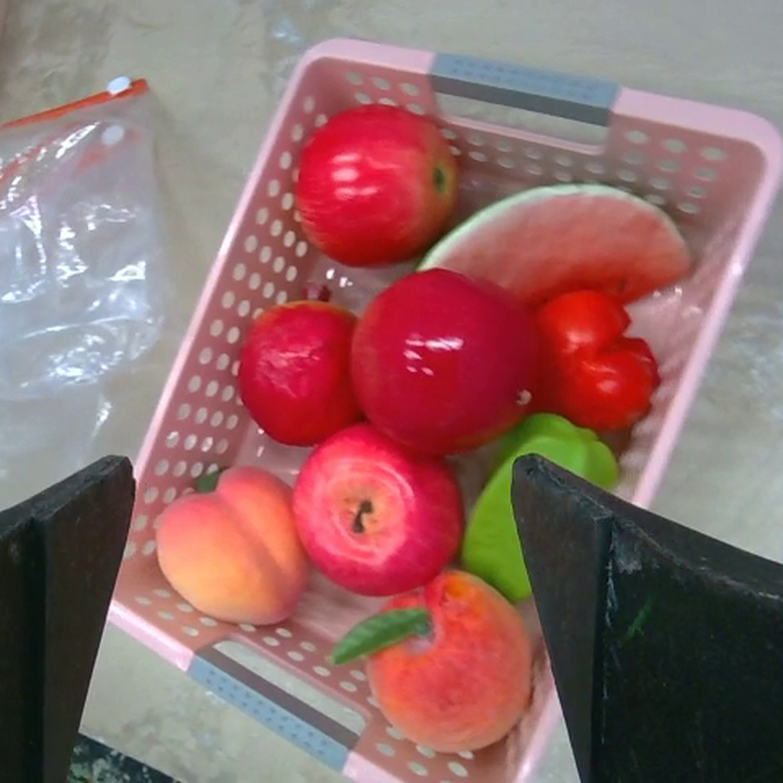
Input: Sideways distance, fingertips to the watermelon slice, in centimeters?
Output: With respect to the gripper tips, the lateral displacement of the watermelon slice is 10.1 cm right.
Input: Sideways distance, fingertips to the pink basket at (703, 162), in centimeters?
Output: With respect to the gripper tips, the lateral displacement of the pink basket is 15.4 cm right.
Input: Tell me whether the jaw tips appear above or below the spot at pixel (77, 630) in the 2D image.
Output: In the 2D image, the jaw tips are above the spot at pixel (77, 630).
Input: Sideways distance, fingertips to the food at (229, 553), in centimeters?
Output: With respect to the gripper tips, the lateral displacement of the food at (229, 553) is 4.3 cm left.
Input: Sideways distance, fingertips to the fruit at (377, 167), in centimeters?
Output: With respect to the gripper tips, the lateral displacement of the fruit at (377, 167) is 2.5 cm right.
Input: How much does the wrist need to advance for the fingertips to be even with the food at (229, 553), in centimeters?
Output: The remaining forward travel before the fingers are even with the food at (229, 553) is 4.7 cm.
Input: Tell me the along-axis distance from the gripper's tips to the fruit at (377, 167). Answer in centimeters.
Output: Along the gripper's pointing direction, the fruit at (377, 167) lies ahead of the fingertips by 17.9 cm.
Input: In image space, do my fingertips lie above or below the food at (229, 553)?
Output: The fingertips appear above the food at (229, 553) in the image.
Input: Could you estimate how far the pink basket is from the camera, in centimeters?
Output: The depth at the pink basket is 25.6 cm.
